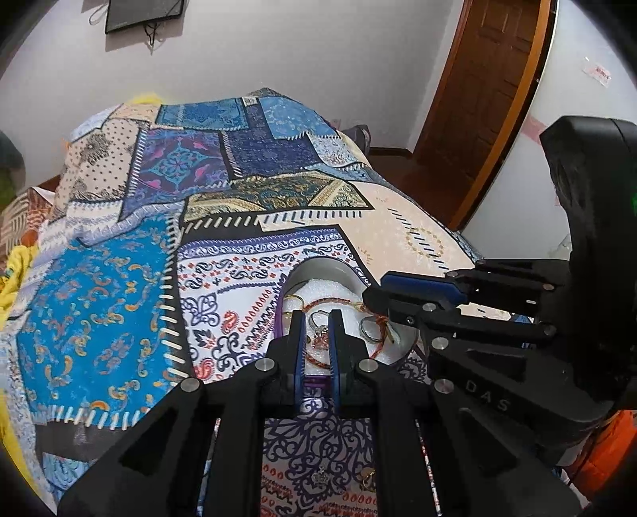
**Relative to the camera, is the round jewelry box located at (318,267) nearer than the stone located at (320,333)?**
Nope

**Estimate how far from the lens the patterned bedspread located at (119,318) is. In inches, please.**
5.8

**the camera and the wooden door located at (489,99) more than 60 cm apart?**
Yep

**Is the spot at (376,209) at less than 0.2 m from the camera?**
Nope

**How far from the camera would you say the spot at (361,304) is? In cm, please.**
17.5

